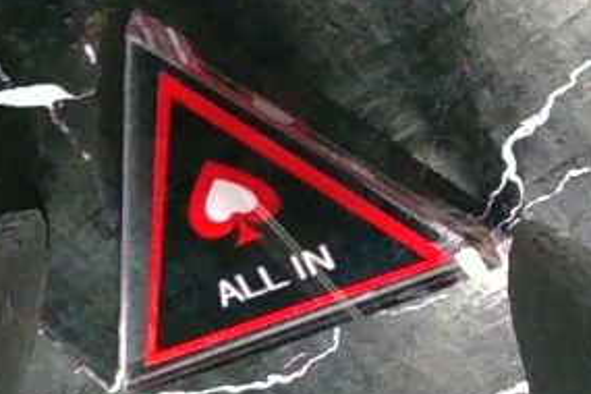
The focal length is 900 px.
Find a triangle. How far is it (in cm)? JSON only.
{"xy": [272, 239], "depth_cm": 14.5}
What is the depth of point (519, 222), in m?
0.153
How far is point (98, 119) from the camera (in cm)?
14.2
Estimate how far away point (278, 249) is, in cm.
14.6
